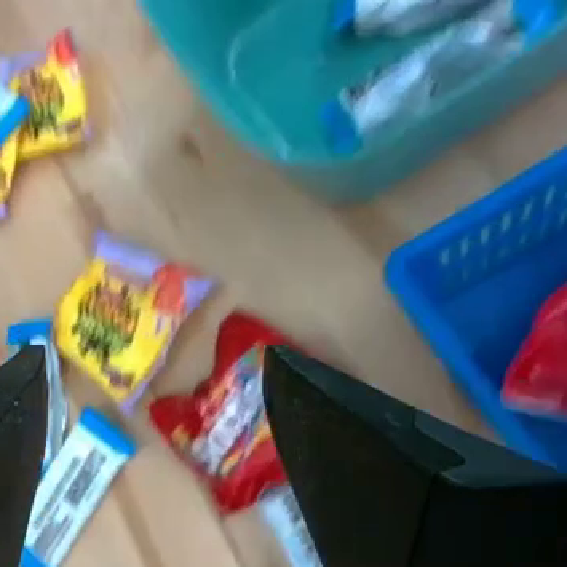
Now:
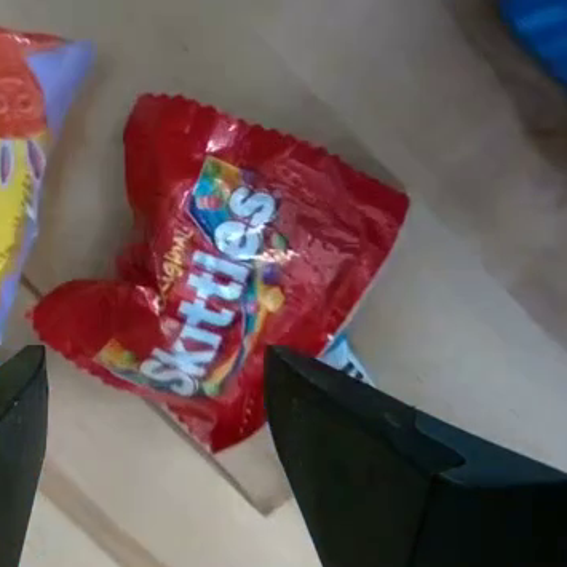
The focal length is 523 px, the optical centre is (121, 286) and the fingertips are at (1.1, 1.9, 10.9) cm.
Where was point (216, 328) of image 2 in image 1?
[232, 434]
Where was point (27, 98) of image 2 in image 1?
[177, 297]
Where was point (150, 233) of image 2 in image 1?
[215, 376]
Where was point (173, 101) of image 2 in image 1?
[247, 314]
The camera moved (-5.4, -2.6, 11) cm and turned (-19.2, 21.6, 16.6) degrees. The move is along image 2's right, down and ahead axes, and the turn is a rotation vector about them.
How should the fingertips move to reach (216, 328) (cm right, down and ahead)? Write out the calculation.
Match in image 1: (232, 434)
Lens distortion: small
Corrected for the turn = (232, 434) rotated by (19.2, -21.6, -16.6) degrees = (44, 247)
Shift in x = 44 - 216 = -172 px
Pixels from centre = 44 - 121 = -77 px
Depth = (focal length * move right - pixels from centre * move ahead) / shift = (523 * (-5.4) - (-77) * 11) / (-172) = (-2824.2 - (-847)) / (-172) = -1977.2 / (-172) = 11.5 cm
Right of the camera = (x - centre x) * depth / focal length = (216 - 121) * 11.5 / 523 = 2.1 cm
Down from the camera = (y - centre y) * depth / focal length = (328 - 286) * 11.5 / 523 = 0.9 cm
From the fingertips = (right, down, depth) - fingertips = (2.1, 0.9, 11.5) - (1.1, 1.9, 10.9) = (1.0, -1.0, 0.6) cm
Is that point where the fingertips would close? maybe
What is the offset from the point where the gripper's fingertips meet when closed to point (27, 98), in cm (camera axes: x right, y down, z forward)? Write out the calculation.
Match in image 1: (177, 297)
Lens distortion: small
Corrected for the turn = (177, 297) rotated by (19.2, -21.6, -16.6) degrees = (-52, 126)
Shift in x = -52 - 27 = -79 px
Pixels from centre = -52 - 121 = -173 px
Depth = (focal length * move right - pixels from centre * move ahead) / shift = (523 * (-5.4) - (-173) * 11) / (-79) = (-2824.2 - (-1903)) / (-79) = -921.2 / (-79) = 11.7 cm
Right of the camera = (x - centre x) * depth / focal length = (27 - 121) * 11.7 / 523 = -2.1 cm
Down from the camera = (y - centre y) * depth / focal length = (98 - 286) * 11.7 / 523 = -4.2 cm
From the fingertips = (right, down, depth) - fingertips = (-2.1, -4.2, 11.7) - (1.1, 1.9, 10.9) = (-3.2, -6.1, 0.8) cm
Is that point where the fingertips would close? no
